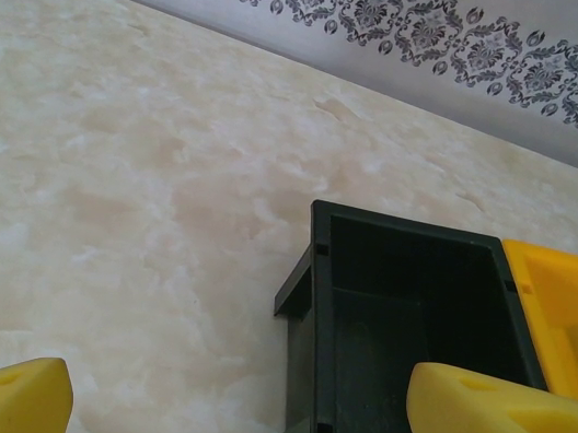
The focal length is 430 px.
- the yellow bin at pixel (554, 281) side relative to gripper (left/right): right
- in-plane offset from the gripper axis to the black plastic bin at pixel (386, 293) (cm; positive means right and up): 10.2, -10.1
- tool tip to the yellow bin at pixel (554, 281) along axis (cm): 14.7
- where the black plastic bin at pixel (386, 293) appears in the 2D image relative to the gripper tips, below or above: above
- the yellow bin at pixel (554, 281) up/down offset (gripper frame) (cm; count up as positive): -7.1
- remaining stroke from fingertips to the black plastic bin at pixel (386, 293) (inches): 7.0
